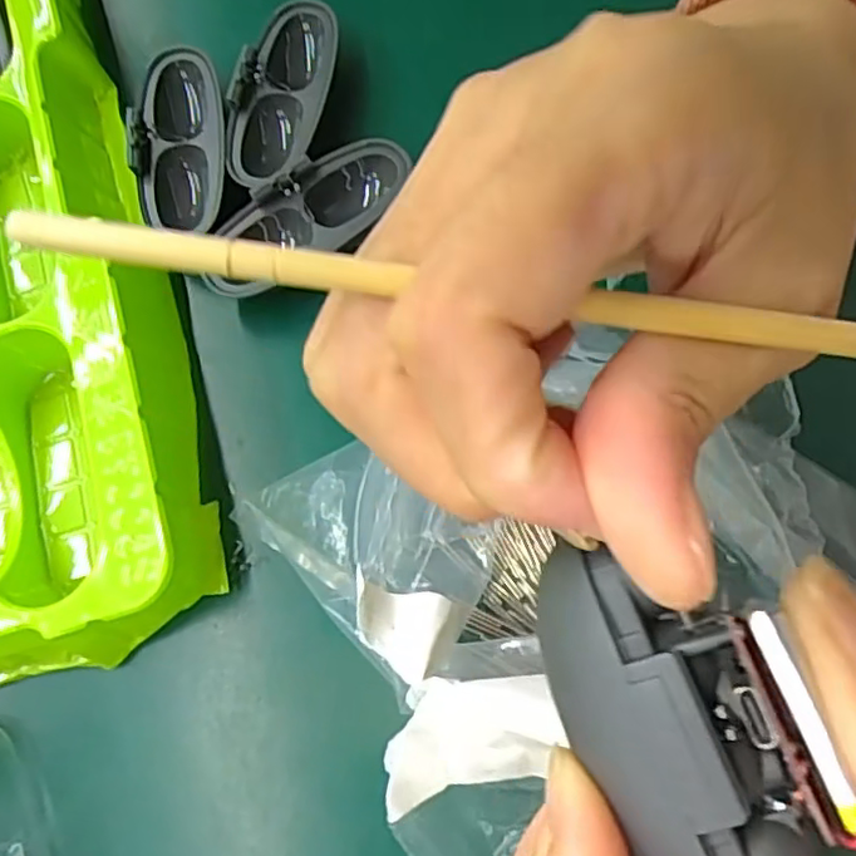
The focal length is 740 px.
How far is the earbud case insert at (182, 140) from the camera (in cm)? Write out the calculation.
Endpoints: (175, 48), (185, 231)
Real size ~ 5.5 cm
Apparent size = sqrt((185 - 175)**2 + (231 - 48)**2) = 183 px
Depth = focal length * real size / apparent size = 740 * 5.5 / 183 = 22.2 cm
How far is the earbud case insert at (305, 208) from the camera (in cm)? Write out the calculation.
Endpoints: (205, 286), (404, 150)
Real size ~ 7.1 cm
Apparent size = sqrt((404 - 205)**2 + (286 - 150)**2) = 241 px
Depth = focal length * real size / apparent size = 740 * 7.1 / 241 = 21.8 cm
